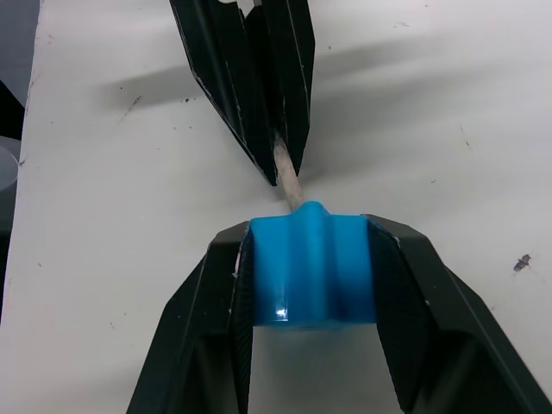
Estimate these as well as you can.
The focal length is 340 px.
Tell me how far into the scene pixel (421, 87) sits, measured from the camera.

141 mm

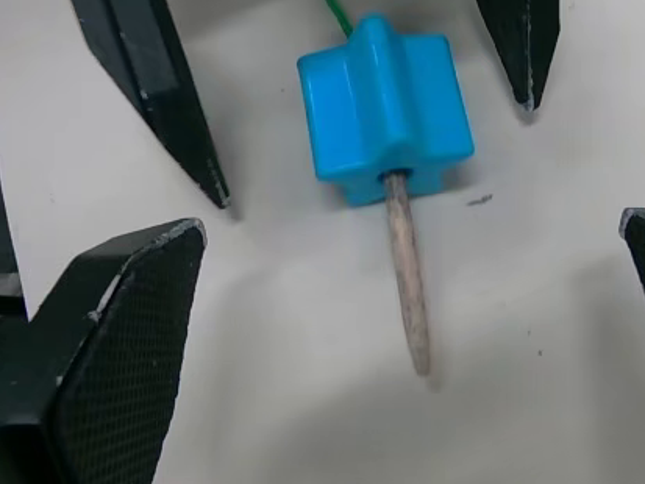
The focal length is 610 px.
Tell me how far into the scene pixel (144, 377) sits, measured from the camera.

79 mm

